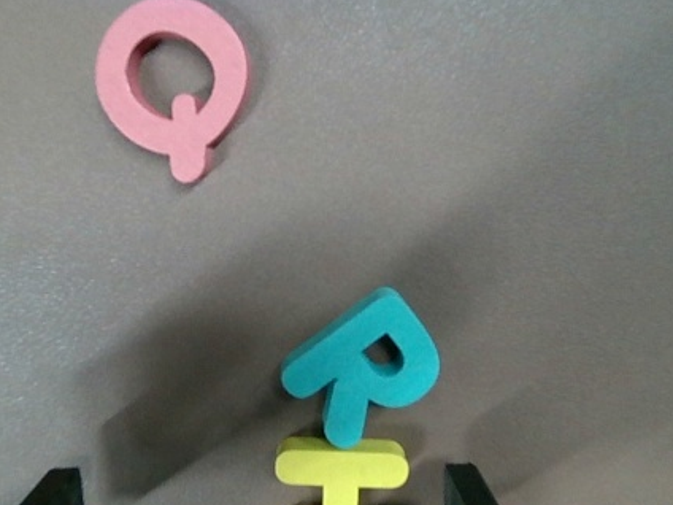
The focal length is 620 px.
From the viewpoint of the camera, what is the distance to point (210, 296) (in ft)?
0.477

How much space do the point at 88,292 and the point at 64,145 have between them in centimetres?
3.5

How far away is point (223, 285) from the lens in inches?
5.71

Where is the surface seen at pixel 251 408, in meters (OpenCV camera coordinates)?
(-0.021, 0.039, 0.151)

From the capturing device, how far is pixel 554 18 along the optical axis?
13.5 cm

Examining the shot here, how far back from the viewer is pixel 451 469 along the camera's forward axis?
0.144m

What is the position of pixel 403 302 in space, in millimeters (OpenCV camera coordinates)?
(15, 11, 139)

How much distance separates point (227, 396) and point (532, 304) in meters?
0.077

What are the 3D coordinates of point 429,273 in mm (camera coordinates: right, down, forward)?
(22, 5, 146)

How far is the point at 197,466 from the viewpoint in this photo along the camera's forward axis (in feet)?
0.504

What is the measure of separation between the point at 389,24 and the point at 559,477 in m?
0.117

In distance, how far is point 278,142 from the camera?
13.9cm

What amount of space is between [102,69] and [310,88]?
0.147ft

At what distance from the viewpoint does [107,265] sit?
0.143 metres

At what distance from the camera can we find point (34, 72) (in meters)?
0.135

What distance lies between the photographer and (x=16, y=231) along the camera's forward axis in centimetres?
14.1

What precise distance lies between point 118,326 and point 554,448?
11.2 cm

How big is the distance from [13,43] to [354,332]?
0.331 ft
